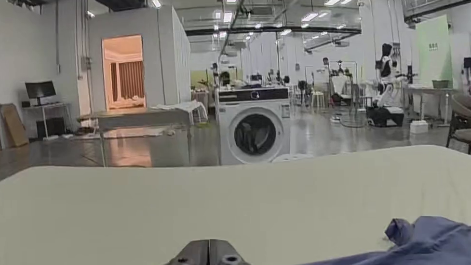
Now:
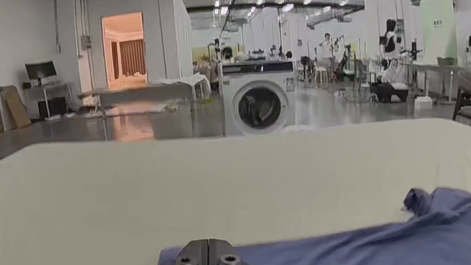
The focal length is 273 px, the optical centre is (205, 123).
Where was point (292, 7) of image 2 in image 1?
[290, 32]
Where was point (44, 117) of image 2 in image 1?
[42, 137]
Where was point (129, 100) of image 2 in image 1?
[128, 124]
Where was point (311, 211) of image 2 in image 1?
[296, 241]
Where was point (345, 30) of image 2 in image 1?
[343, 54]
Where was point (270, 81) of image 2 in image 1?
[266, 108]
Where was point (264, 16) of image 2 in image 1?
[262, 40]
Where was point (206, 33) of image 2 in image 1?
[204, 56]
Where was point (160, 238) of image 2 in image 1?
[153, 263]
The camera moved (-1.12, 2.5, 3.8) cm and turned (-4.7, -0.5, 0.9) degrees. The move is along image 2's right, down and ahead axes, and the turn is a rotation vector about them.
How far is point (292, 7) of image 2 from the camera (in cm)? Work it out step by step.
Match in image 1: (290, 32)
Lens distortion: too large to triangulate
Estimated depth ≈ 773.4 cm
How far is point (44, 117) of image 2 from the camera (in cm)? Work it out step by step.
Match in image 1: (42, 137)
Lens distortion: too large to triangulate
Estimated depth ≈ 536.2 cm
